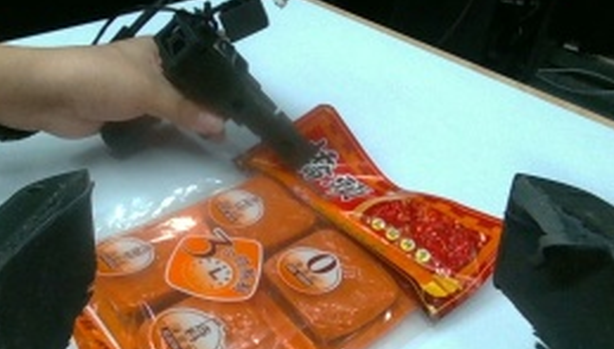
pixel (x=150, y=319) distance to camera ... 25.6 cm
sensor-to-pixel (x=160, y=91) distance ... 33.1 cm
depth reading for pixel (x=586, y=131) ... 47.7 cm
est. distance pixel (x=167, y=103) to pixel (x=160, y=91) ... 0.9 cm
viewer distance to pixel (x=119, y=212) ... 34.0 cm
